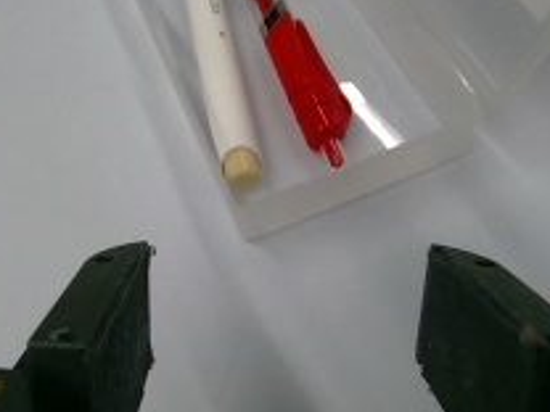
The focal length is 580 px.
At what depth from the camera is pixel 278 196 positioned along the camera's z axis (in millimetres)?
154

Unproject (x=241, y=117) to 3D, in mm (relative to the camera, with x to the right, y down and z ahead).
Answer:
(-10, -26, 171)

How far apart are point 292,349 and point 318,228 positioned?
1.40 inches

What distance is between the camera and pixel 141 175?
17.6 centimetres

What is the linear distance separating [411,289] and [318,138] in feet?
0.165

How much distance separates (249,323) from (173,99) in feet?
0.267

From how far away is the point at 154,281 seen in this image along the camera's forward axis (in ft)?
0.518

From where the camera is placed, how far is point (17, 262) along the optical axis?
16.4 cm

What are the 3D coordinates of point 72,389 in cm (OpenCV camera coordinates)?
(-2.5, 2.2, 6.7)

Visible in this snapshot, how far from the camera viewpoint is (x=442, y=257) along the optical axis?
9.6 cm

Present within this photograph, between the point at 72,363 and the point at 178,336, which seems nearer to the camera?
the point at 72,363

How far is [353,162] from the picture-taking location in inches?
6.13

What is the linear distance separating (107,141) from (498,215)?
0.119 m

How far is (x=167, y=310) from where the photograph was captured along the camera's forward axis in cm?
15.4

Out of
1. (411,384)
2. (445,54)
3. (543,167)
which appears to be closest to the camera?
(411,384)

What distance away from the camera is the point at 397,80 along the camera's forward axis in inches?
7.30
